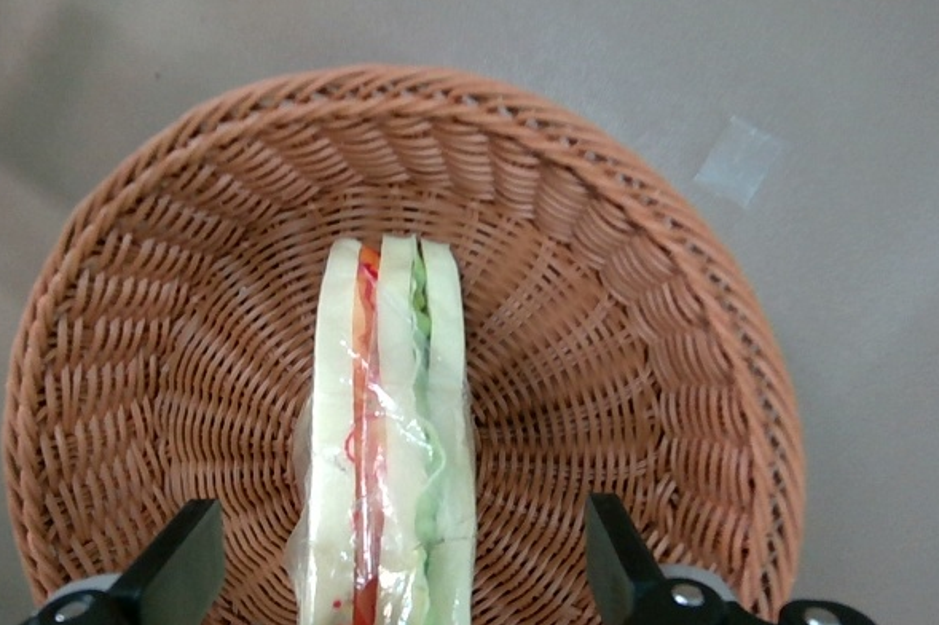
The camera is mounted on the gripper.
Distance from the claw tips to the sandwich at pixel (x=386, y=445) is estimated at 2.2 centimetres.
